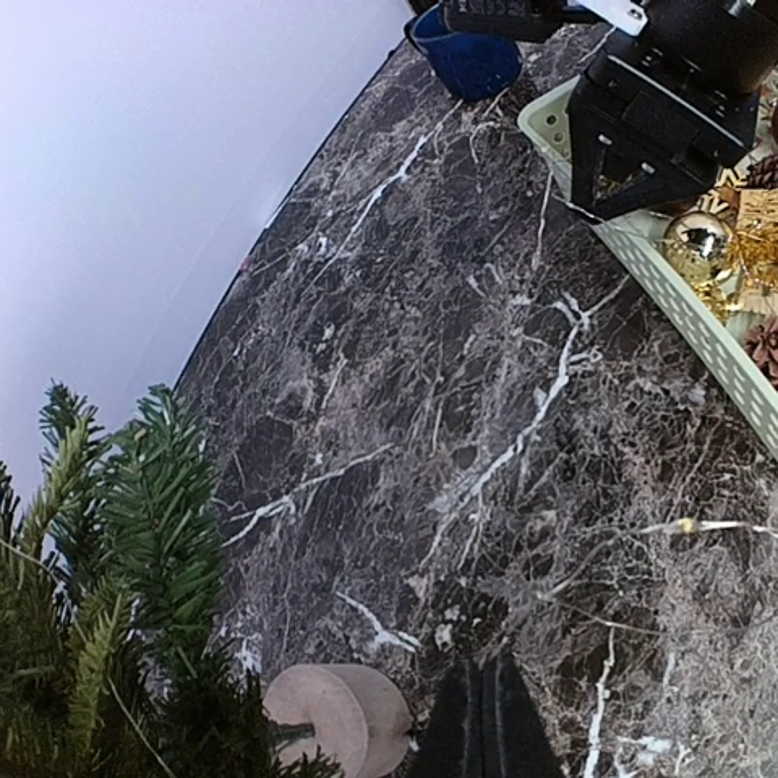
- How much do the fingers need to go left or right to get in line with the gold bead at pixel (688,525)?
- right by 11.2 centimeters
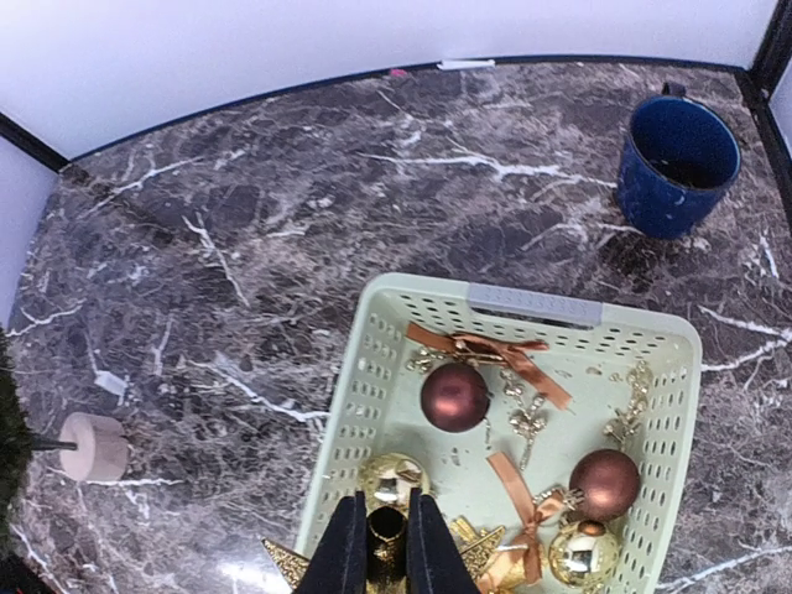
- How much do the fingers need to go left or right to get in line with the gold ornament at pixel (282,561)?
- left by 2.6 centimeters
